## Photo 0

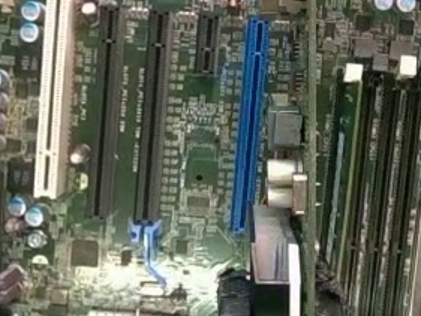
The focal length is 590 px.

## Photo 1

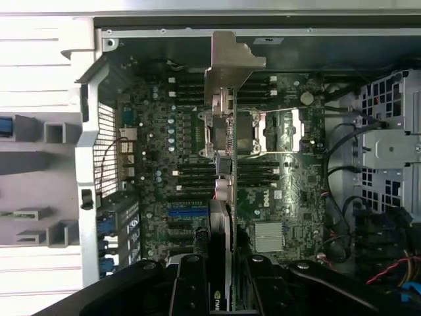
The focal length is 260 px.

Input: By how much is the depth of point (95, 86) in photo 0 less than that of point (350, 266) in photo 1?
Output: 14.0 centimeters
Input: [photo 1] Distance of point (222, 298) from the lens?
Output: 12.8 centimeters
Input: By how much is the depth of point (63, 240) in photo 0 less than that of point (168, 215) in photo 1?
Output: 12.4 centimeters
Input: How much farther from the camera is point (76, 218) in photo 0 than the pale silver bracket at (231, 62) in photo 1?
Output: 14.4 centimeters
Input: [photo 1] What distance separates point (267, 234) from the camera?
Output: 39.4 centimeters
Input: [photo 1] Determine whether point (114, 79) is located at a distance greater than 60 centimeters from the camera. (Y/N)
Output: N
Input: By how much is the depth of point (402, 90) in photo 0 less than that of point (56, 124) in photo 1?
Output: 11.7 centimeters
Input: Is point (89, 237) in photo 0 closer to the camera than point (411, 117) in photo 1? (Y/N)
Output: Y
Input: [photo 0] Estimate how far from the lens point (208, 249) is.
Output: 26.2 centimeters
